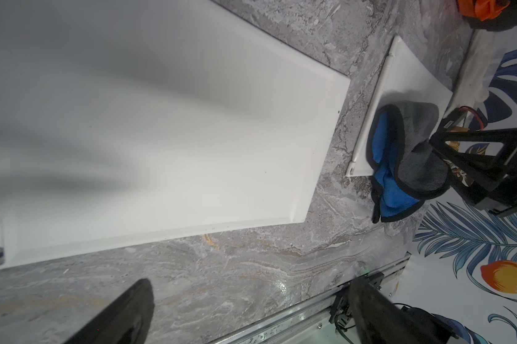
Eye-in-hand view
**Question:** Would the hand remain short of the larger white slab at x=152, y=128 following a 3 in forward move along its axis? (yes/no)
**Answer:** no

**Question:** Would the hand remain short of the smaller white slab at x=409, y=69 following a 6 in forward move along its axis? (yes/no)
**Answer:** yes

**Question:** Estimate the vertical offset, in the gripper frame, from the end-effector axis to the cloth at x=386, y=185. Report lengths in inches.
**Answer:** The gripper's vertical error to the cloth at x=386, y=185, expressed in its own frame, is 2.4 in down.

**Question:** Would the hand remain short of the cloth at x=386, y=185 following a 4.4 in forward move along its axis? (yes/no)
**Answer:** yes

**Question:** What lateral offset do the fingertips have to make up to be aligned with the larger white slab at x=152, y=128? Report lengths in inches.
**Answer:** Something like 2.5 in left.

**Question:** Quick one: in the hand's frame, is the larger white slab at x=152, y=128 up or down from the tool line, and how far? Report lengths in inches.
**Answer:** In the gripper frame, the vertical correction needed to align with the larger white slab at x=152, y=128 is 2.2 in up.

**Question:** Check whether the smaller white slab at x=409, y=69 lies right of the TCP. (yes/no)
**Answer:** yes

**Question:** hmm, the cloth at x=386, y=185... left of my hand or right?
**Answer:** For the cloth at x=386, y=185, it's right.

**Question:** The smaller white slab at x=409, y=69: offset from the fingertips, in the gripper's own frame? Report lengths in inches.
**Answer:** It's 7.8 in right, 3.3 in up and 9.1 in forward in the gripper's frame.

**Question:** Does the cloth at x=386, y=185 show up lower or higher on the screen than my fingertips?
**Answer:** In the frame, the cloth at x=386, y=185 appears higher than the fingertips.

